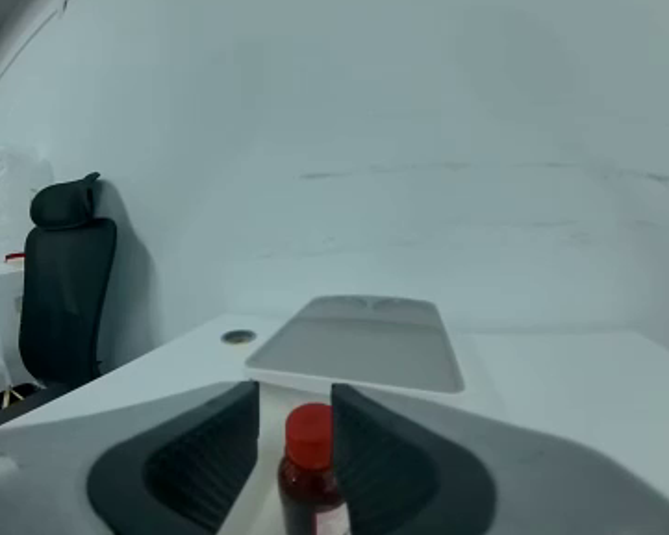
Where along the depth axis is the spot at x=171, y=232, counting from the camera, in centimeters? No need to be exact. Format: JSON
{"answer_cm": 65}

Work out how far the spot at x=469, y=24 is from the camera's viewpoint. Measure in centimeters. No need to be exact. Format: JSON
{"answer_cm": 43}

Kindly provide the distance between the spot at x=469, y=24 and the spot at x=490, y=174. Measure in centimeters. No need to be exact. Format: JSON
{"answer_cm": 31}

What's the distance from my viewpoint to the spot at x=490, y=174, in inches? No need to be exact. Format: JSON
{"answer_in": 19}

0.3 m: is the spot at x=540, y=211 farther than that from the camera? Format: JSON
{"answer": true}

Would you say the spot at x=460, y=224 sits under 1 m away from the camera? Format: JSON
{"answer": true}

